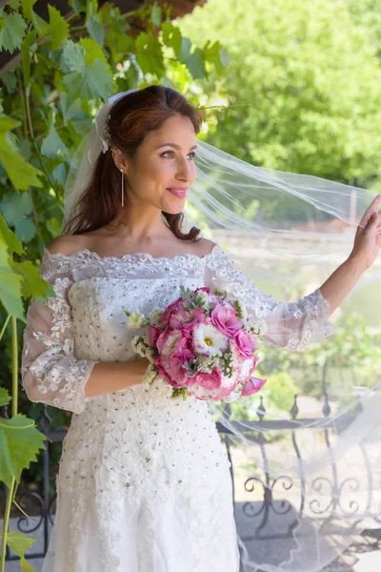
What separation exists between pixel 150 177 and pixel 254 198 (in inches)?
21.6

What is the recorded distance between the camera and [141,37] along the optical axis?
11.1 feet

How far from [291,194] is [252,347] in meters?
0.86

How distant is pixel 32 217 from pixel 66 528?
71.5 inches

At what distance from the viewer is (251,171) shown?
111 inches

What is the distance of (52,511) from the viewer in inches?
190

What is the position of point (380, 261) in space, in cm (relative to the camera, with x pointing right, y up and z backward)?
(65, 8, -275)

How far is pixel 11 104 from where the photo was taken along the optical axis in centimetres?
408

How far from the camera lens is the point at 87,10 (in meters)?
3.01

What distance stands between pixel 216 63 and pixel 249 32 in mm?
16755

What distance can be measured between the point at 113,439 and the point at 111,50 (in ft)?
6.53

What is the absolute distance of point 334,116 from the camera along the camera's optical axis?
18.8 m

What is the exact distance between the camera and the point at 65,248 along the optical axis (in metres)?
2.48

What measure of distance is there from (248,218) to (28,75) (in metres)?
0.89

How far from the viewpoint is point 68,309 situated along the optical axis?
2389 millimetres

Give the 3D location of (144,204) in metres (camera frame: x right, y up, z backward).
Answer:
(-0.15, 0.26, -2.55)

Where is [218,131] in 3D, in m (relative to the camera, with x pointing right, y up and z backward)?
(0.66, 3.65, -18.92)

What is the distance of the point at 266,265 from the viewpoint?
2.88 m

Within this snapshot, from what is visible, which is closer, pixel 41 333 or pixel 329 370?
pixel 41 333

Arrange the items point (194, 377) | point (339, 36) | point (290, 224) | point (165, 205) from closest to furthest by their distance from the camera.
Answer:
point (194, 377) → point (165, 205) → point (290, 224) → point (339, 36)

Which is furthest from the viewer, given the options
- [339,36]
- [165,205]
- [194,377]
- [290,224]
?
[339,36]

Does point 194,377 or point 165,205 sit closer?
point 194,377

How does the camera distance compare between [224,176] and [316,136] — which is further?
[316,136]
